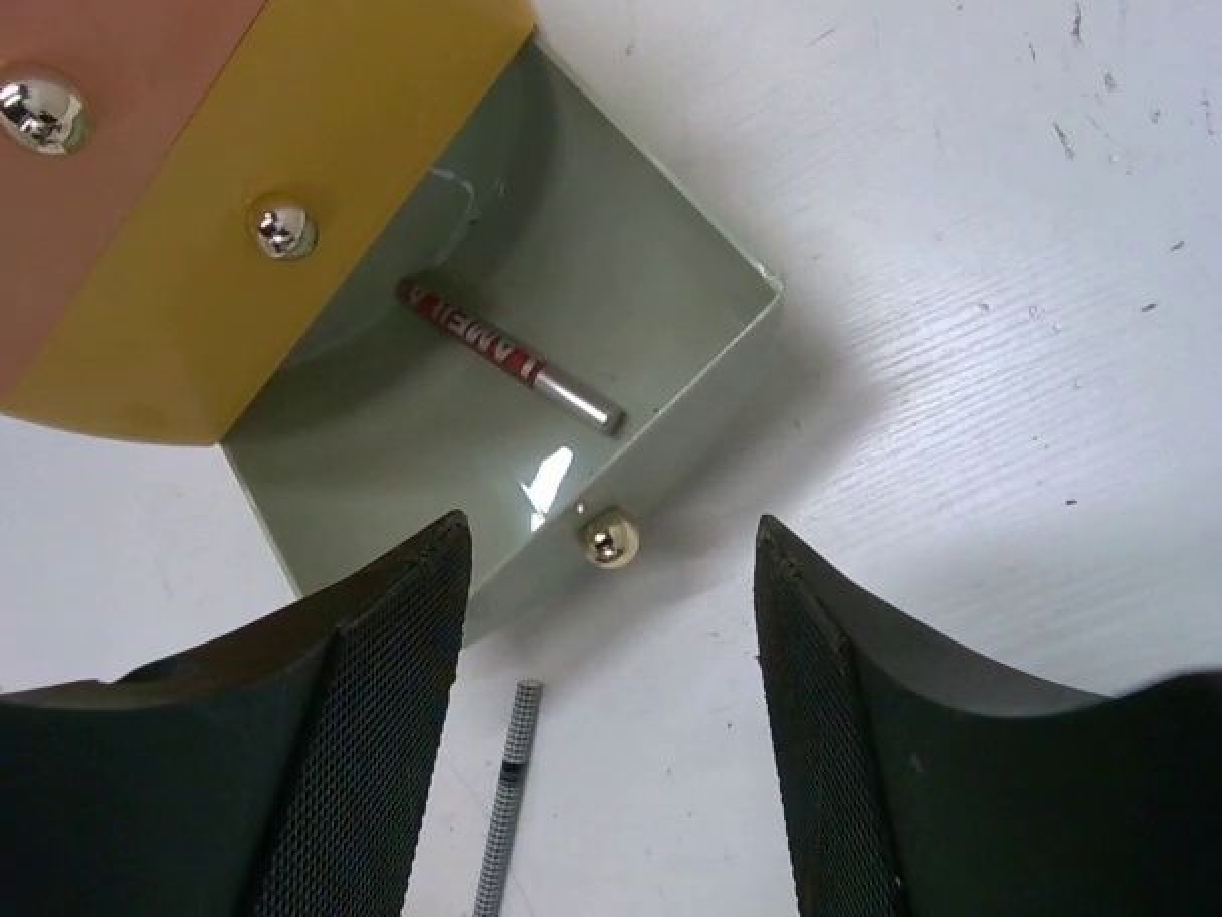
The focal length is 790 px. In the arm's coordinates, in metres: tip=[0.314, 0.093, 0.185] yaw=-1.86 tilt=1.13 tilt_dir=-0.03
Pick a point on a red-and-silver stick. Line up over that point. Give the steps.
Red-and-silver stick: pixel (513, 358)
Spot straight below the gripper: (844, 561)
Error right in the picture ≈ -0.135 m
Error up in the picture ≈ 0.089 m
Picture right, in the arm's axes = (cos(yaw), sin(yaw)) = (cos(-1.86), sin(-1.86)) = (-0.285, -0.958)
Picture up, in the arm's axes = (-sin(yaw), cos(yaw)) = (0.958, -0.285)
Move = error right × picture right + error up × picture up = -0.135 × (-0.285, -0.958) + 0.089 × (0.958, -0.285) = (0.124, 0.104) m
Target = tip + move = (0.314, 0.093) + (0.124, 0.104) = (0.438, 0.197) m
Length of the move = √(0.124² + 0.104²) = 0.162 m
Lined up before moving (within 0.02 m)? 0.162 ≥ 0.02, so no
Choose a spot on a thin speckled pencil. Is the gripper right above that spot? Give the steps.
Thin speckled pencil: pixel (507, 807)
Spot straight below the gripper: (844, 561)
Error right in the picture ≈ -0.154 m
Error up in the picture ≈ -0.107 m
Picture right, in the arm's axes = (cos(yaw), sin(yaw)) = (cos(-1.86), sin(-1.86)) = (-0.285, -0.958)
Picture up, in the arm's axes = (-sin(yaw), cos(yaw)) = (0.958, -0.285)
Move = error right × picture right + error up × picture up = -0.154 × (-0.285, -0.958) + (-0.107) × (0.958, -0.285) = (-0.059, 0.178) m
Target = tip + move = (0.314, 0.093) + (-0.059, 0.178) = (0.255, 0.271) m
Length of the move = √((-0.059)² + 0.178²) = 0.188 m
Lined up (within 0.02 m)? 0.188 ≥ 0.02, so no
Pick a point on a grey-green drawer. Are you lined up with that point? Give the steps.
Grey-green drawer: pixel (644, 294)
Spot straight below the gripper: (844, 561)
Error right in the picture ≈ -0.070 m
Error up in the picture ≈ 0.109 m
Picture right, in the arm's axes = (cos(yaw), sin(yaw)) = (cos(-1.86), sin(-1.86)) = (-0.285, -0.958)
Picture up, in the arm's axes = (-sin(yaw), cos(yaw)) = (0.958, -0.285)
Move = error right × picture right + error up × picture up = -0.070 × (-0.285, -0.958) + 0.109 × (0.958, -0.285) = (0.124, 0.036) m
Target = tip + move = (0.314, 0.093) + (0.124, 0.036) = (0.438, 0.129) m
Length of the move = √(0.124² + 0.036²) = 0.129 m
Lined up (within 0.02 m)? 0.129 ≥ 0.02, so no
